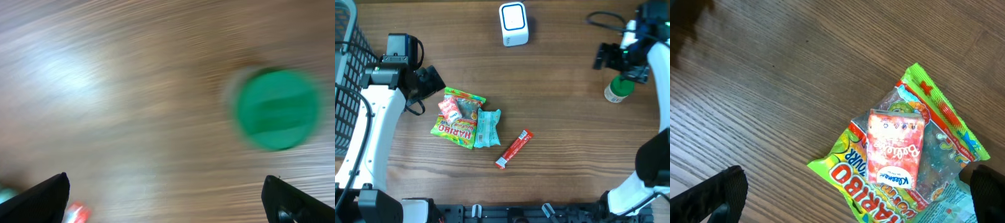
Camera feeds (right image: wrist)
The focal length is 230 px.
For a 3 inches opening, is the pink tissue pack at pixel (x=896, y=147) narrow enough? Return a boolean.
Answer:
True
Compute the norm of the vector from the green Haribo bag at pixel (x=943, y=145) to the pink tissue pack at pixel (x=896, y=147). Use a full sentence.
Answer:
The estimated distance from the pink tissue pack at pixel (x=896, y=147) to the green Haribo bag at pixel (x=943, y=145) is 2.4 inches.
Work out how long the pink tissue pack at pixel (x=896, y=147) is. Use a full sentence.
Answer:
Along its longest axis, the pink tissue pack at pixel (x=896, y=147) measures 2.8 inches.
